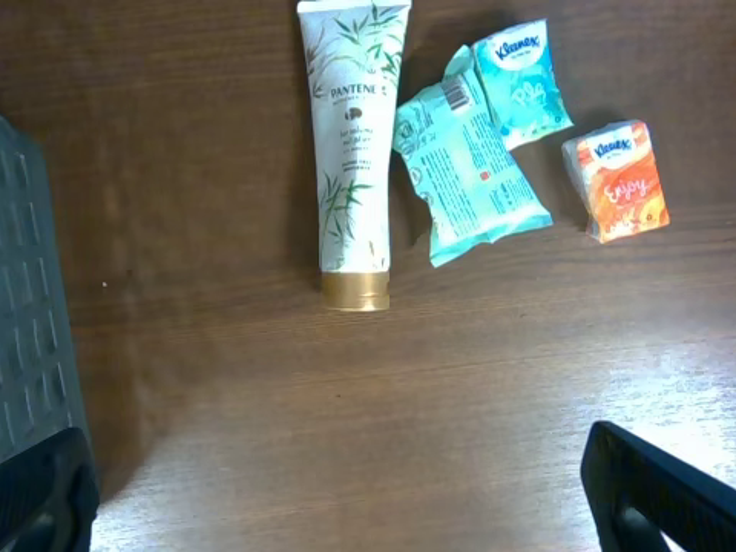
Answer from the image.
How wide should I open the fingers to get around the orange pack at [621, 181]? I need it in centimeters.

5

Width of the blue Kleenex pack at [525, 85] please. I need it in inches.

2

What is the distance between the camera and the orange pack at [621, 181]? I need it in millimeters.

338

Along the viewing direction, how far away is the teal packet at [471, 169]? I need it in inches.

13

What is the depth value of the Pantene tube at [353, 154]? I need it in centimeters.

32

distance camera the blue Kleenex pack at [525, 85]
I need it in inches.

13

